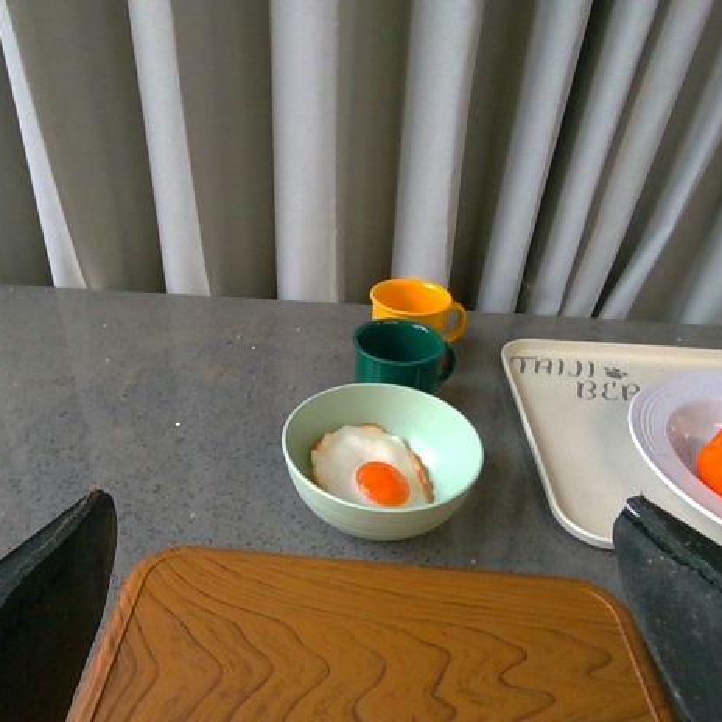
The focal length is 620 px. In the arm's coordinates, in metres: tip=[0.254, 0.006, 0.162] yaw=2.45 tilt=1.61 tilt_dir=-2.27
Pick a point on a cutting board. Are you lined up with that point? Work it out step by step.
Cutting board: pixel (368, 655)
Where the gripper would land if lowered vertically: below the image
Offset right in the image: about 0.032 m
Offset up in the image: about 0.135 m
Image right, in the arm's axes = (cos(yaw), sin(yaw)) = (cos(2.45), sin(2.45)) = (-0.770, 0.638)
Image up, in the arm's axes = (-sin(yaw), cos(yaw)) = (-0.638, -0.770)
Move = offset right * image right + offset up * image up = 0.032 * (-0.770, 0.638) + 0.135 * (-0.638, -0.770) = (-0.111, -0.084) m
Target = tip + move = (0.254, 0.006) + (-0.111, -0.084) = (0.143, -0.078) m
Distance to move = sqrt((-0.111)^2 + (-0.084)^2) = 0.139 m
Lined up (within 0.02 m)? 0.139 >= 0.02, so no
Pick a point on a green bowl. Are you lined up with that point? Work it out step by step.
Green bowl: pixel (383, 523)
Where the gripper would land if lowered vertically: below the image
Offset right in the image: about 0.044 m
Offset up in the image: about 0.199 m
Image right, in the arm's axes = (cos(yaw), sin(yaw)) = (cos(2.45), sin(2.45)) = (-0.770, 0.638)
Image up, in the arm's axes = (-sin(yaw), cos(yaw)) = (-0.638, -0.770)
Move = offset right * image right + offset up * image up = 0.044 * (-0.770, 0.638) + 0.199 * (-0.638, -0.770) = (-0.161, -0.125) m
Target = tip + move = (0.254, 0.006) + (-0.161, -0.125) = (0.093, -0.119) m
Distance to move = sqrt((-0.161)^2 + (-0.125)^2) = 0.204 m
Lined up (within 0.02 m)? 0.204 >= 0.02, so no
